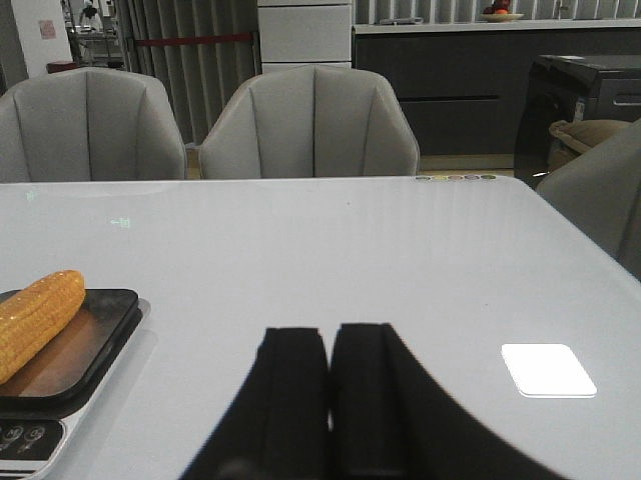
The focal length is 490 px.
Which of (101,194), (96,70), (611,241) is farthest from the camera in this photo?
(96,70)

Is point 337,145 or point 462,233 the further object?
point 337,145

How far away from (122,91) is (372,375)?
1182 mm

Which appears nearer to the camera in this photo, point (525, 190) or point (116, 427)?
point (116, 427)

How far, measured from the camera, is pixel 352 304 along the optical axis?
0.49m

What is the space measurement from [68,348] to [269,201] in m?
0.44

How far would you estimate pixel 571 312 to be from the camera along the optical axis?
1.548 feet

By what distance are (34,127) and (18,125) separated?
32 mm

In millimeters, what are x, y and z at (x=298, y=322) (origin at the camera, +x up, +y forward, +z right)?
(-89, 468, -18)

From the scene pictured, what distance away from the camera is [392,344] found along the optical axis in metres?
0.11

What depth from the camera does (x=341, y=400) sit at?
91 mm

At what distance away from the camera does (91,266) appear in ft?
1.92

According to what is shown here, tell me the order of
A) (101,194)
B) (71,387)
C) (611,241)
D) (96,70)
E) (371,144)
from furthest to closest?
(96,70) > (371,144) > (101,194) > (611,241) > (71,387)

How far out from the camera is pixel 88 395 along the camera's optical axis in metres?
0.35

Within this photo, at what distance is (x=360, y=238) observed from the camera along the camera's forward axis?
2.105ft

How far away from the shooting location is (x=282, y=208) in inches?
29.45

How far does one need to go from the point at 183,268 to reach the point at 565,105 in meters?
1.61

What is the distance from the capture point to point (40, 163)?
1138mm

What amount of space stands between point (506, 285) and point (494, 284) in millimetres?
12

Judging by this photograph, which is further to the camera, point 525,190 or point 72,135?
point 72,135

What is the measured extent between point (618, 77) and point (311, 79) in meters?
1.03

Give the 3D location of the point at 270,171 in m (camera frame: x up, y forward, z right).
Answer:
(0.133, 1.150, -0.109)

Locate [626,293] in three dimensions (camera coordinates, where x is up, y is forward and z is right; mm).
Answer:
(-66, 501, 311)
